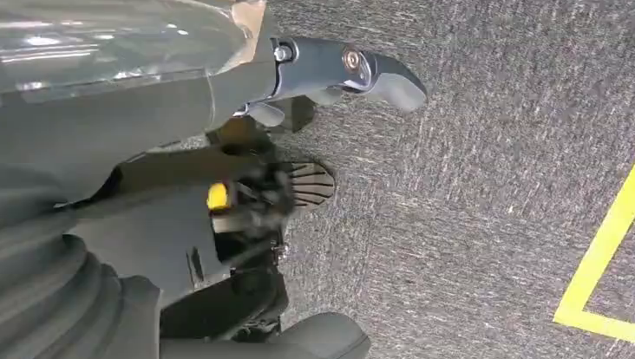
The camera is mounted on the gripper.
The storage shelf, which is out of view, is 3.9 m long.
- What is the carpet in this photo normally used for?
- It is normally used to cover a floor, making it softer and quieter to walk on.
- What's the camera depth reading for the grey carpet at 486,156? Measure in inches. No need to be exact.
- 30 inches.
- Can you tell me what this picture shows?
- It shows dark grey and black robot parts above a speckled grey carpet, with an angled yellow line on the floor at the right.
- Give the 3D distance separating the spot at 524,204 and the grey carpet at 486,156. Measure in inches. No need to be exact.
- 6 inches.
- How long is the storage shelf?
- The storage shelf is 3.9 m long.
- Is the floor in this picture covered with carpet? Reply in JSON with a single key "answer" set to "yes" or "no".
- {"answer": "yes"}
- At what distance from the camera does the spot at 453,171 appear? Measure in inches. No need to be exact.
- 31 inches.
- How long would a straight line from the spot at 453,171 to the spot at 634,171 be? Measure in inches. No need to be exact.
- 14 inches.
